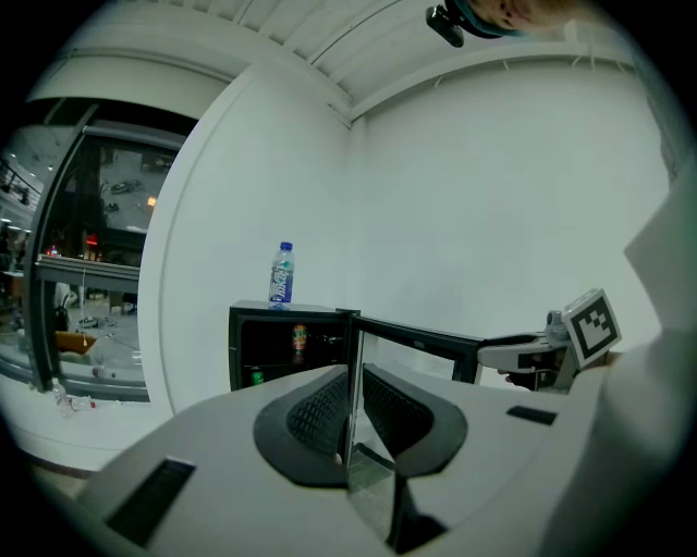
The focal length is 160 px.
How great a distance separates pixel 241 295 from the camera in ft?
2.191

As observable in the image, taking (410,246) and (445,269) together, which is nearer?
(445,269)

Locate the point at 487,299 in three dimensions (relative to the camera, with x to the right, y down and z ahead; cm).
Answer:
(56.0, 7.9, 56.3)

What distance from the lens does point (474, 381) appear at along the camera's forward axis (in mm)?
185

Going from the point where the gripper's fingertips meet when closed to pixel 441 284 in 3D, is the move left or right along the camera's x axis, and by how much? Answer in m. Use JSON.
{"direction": "right", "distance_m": 0.408}

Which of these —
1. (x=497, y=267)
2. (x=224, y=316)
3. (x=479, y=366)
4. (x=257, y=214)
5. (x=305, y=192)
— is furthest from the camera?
(x=305, y=192)

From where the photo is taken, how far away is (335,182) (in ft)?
3.577

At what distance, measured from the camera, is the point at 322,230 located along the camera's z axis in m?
1.007

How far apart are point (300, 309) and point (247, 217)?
561 mm

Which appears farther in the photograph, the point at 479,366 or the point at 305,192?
the point at 305,192

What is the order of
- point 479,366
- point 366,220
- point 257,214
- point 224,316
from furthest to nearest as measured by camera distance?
point 366,220 → point 257,214 → point 224,316 → point 479,366

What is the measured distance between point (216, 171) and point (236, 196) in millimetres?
167

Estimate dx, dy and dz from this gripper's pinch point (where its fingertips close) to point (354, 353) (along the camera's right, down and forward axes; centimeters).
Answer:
(0.2, 18.3, 39.8)

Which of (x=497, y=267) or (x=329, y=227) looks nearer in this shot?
(x=497, y=267)

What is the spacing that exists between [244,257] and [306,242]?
14.07 inches

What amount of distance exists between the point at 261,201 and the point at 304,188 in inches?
11.50

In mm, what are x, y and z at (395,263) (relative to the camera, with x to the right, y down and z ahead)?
(242, -91, 873)

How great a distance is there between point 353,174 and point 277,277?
1.041 m

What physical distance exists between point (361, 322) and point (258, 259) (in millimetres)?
583

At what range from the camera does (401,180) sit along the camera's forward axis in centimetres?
89.4

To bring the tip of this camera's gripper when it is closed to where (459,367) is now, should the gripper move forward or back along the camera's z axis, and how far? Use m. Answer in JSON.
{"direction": "forward", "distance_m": 0.102}

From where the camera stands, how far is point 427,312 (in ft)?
2.398

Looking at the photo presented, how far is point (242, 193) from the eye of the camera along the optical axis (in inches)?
26.00

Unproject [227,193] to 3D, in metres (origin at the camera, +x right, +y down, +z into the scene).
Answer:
(-0.583, -0.412, 0.608)

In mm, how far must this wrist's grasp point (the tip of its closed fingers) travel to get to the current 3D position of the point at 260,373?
617

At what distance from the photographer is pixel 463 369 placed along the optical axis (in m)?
0.203

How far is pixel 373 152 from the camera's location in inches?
42.21
